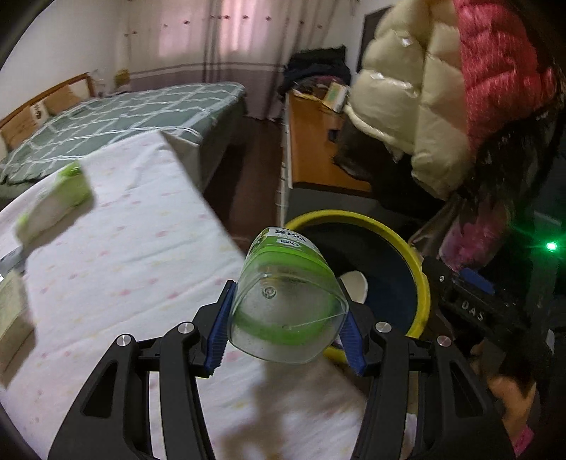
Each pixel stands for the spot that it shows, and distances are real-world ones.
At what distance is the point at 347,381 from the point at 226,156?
202.4 cm

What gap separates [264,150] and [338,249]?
1.925 meters

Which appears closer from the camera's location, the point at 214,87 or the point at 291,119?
the point at 291,119

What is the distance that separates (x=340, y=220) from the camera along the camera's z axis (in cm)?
33.9

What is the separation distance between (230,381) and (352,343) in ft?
0.337

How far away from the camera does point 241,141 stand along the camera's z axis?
2166 millimetres

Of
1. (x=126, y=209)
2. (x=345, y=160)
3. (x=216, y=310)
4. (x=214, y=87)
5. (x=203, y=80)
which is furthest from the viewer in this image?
(x=203, y=80)

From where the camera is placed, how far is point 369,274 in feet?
1.215

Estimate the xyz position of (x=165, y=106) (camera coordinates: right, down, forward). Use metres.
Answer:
(-0.761, -0.830, 1.107)

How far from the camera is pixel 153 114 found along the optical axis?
39.01 inches

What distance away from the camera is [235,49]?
193.8 cm

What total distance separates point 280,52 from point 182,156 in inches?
100.99

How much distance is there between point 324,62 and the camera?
70.03 inches

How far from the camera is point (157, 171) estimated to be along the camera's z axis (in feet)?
0.897

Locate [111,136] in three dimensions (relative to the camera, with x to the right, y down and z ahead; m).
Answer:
(-0.854, -0.487, 0.768)

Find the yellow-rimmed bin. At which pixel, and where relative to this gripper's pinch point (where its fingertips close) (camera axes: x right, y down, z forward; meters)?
(421, 283), offset (0.204, 0.039, 0.132)

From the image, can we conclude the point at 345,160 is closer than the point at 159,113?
Yes

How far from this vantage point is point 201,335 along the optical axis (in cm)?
7.2

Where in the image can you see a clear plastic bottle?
(287, 301)
